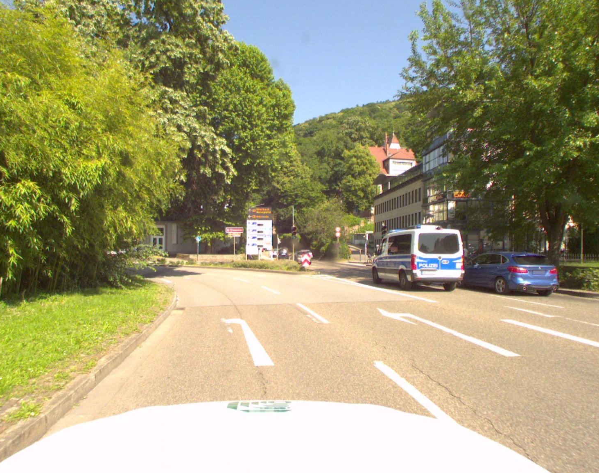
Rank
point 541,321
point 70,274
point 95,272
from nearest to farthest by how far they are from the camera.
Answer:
point 541,321
point 70,274
point 95,272

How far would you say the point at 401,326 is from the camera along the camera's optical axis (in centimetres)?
788

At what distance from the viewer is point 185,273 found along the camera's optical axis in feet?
91.9

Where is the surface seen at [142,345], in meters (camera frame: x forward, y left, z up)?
(6.18, 2.58, -1.76)

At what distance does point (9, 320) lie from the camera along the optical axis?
22.4ft

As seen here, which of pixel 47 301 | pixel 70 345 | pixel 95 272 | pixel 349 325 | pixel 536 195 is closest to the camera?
pixel 70 345

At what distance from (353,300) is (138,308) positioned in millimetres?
6206

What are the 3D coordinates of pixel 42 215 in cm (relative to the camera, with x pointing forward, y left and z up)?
(913, 636, 51)

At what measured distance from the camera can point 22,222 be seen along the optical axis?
7.70 m

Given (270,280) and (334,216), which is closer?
(270,280)

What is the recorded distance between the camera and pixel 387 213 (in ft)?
238

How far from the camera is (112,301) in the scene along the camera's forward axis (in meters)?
9.77

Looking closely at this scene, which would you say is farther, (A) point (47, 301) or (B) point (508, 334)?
(A) point (47, 301)

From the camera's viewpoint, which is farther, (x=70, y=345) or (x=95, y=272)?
(x=95, y=272)

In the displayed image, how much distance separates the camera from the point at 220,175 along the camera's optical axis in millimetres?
22014

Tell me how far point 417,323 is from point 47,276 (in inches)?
420

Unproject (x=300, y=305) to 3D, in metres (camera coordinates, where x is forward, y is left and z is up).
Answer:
(10.70, 0.02, -1.86)

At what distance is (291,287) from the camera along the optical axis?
16.1m

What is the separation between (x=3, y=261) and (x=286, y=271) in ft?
62.8

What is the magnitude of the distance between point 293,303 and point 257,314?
201 cm

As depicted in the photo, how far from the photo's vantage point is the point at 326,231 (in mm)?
52224

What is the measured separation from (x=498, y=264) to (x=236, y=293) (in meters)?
9.65

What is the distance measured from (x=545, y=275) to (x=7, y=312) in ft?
51.0
